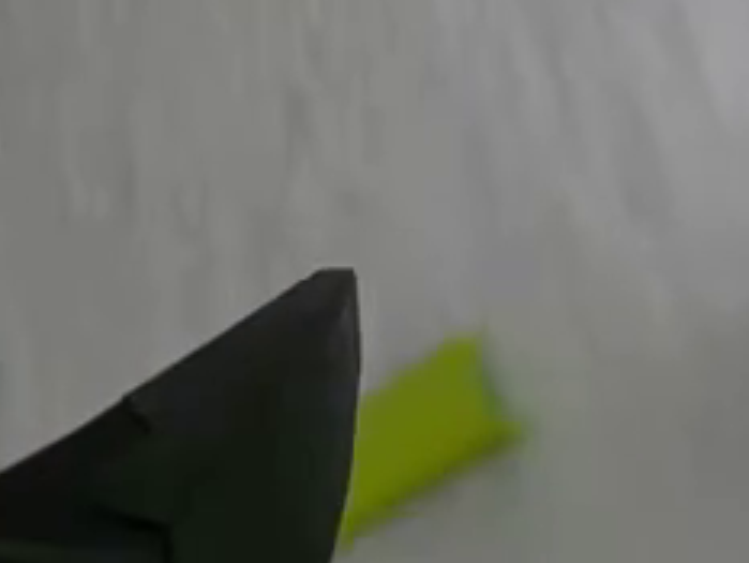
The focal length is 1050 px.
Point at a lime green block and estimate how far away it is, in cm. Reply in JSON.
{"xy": [435, 426], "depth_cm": 23.1}
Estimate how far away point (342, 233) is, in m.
0.260
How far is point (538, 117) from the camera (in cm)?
24.2
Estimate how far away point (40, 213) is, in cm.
30.1
